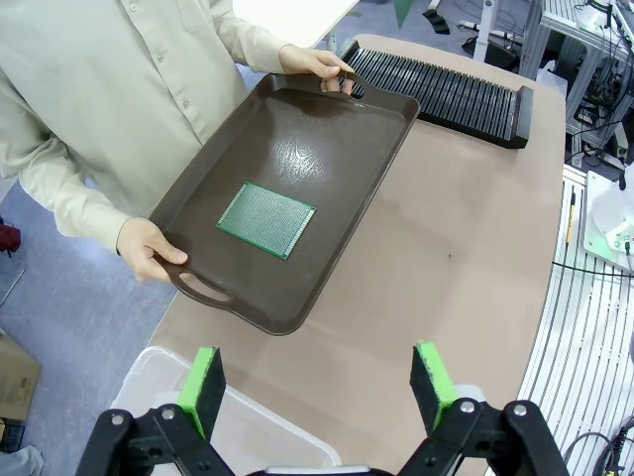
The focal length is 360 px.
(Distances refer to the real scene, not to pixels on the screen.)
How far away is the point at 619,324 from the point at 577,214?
11.38 inches

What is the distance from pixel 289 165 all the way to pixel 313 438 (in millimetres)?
379

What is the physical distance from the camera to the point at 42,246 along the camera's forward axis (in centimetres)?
174.1

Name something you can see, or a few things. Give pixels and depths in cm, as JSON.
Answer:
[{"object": "tray", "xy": [357, 119], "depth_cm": 53.4}]

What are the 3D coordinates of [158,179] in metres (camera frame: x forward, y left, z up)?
(0.571, 0.272, 0.109)

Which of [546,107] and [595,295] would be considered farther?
[546,107]

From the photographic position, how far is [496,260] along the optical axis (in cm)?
56.0

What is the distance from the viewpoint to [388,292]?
22.14 inches

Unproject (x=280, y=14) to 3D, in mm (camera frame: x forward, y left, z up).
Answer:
(966, 113, 720)

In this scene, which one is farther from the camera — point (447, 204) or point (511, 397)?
point (447, 204)

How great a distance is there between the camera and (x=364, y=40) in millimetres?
846

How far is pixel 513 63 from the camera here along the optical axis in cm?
190.6

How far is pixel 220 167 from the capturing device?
1.823 ft

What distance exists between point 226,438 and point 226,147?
0.47 meters

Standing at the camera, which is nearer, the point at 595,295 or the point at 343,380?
the point at 343,380

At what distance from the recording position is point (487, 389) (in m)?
0.47

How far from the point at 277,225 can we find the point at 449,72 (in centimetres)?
58.3

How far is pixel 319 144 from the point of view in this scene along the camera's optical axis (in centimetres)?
52.9
